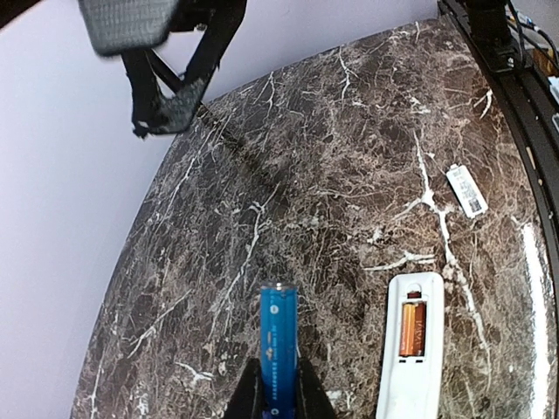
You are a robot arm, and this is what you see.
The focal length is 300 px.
[INFO] end effector centering move for the small blue battery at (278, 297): left 0.00 meters, up 0.03 meters
